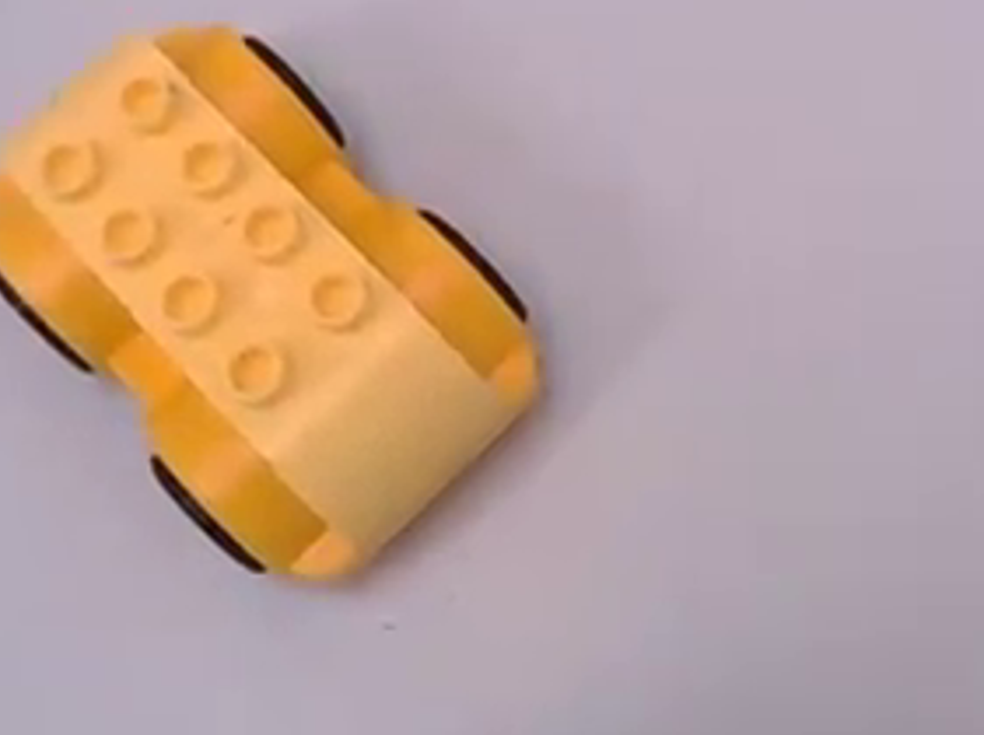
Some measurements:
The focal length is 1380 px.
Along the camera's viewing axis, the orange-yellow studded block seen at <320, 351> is 20.3 cm out.
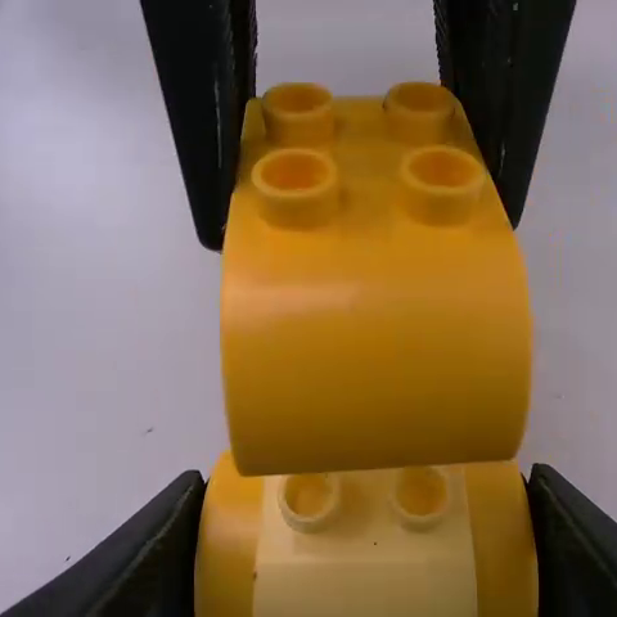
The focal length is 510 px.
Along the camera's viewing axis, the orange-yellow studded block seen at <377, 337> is 5.3 cm out.
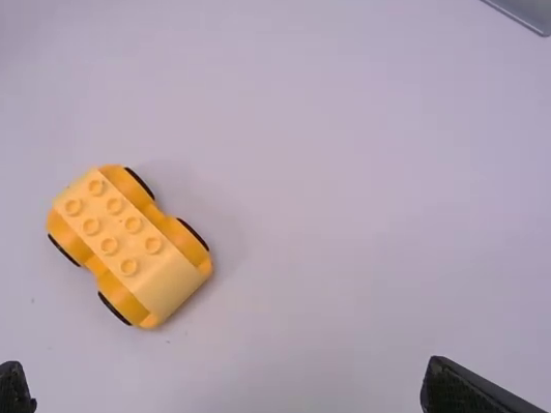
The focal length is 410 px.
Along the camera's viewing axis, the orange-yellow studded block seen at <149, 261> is 20.2 cm out.
